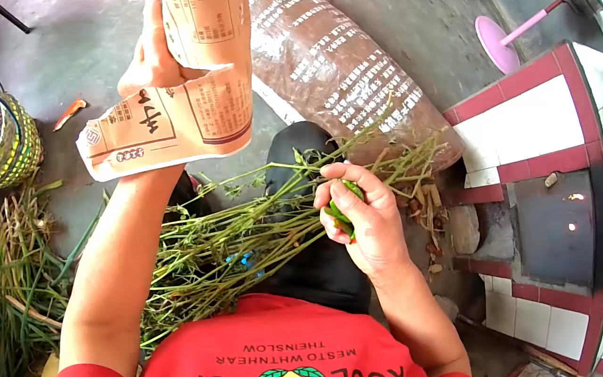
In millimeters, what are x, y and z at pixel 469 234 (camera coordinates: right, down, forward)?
(624, 160, 922)

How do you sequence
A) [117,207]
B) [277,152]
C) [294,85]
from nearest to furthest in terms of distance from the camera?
[117,207], [277,152], [294,85]

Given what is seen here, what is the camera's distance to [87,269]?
199mm

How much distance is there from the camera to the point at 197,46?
0.511ft

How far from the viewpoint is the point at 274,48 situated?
0.65m

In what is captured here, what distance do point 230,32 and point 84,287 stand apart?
0.791 feet

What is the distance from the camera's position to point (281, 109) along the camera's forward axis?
74.5cm

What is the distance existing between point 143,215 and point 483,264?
3.355 feet

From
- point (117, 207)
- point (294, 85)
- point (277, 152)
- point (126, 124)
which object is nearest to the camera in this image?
point (126, 124)

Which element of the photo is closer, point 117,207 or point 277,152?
point 117,207

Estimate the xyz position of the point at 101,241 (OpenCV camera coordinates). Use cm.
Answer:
(-17.3, 4.7, 20.7)

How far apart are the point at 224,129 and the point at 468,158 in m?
0.84

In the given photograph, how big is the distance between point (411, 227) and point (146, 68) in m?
0.96

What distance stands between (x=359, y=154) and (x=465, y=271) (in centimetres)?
64.4

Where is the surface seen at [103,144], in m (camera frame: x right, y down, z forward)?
(-0.160, -0.038, 0.196)

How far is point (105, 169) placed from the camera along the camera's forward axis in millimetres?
202

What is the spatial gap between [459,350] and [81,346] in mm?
429

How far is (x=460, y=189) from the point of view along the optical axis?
0.90 m

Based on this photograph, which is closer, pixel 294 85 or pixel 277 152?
pixel 277 152

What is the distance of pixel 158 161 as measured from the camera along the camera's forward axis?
0.726ft

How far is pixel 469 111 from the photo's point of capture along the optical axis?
0.77m

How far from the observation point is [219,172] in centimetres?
83.6
